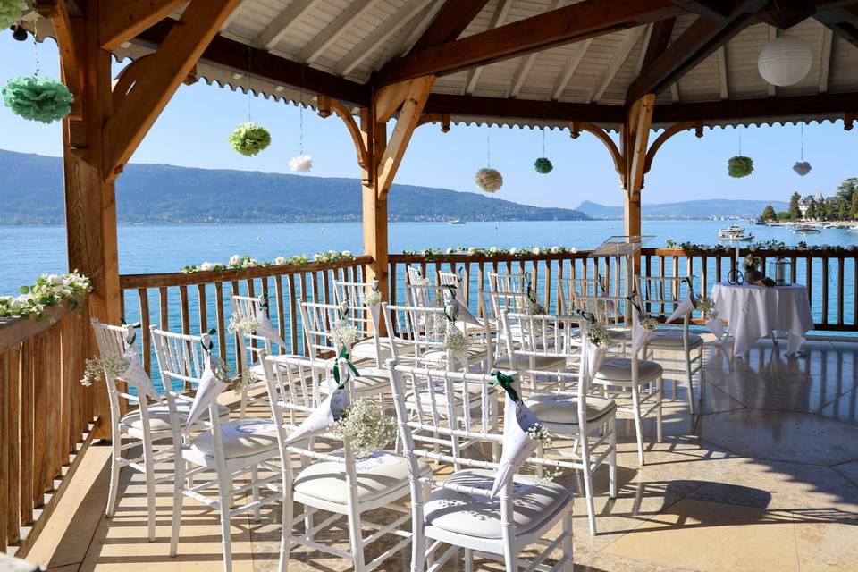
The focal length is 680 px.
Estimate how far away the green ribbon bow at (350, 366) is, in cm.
219.5
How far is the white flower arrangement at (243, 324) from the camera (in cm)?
402.9
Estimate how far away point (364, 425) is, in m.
2.152
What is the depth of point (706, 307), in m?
5.375
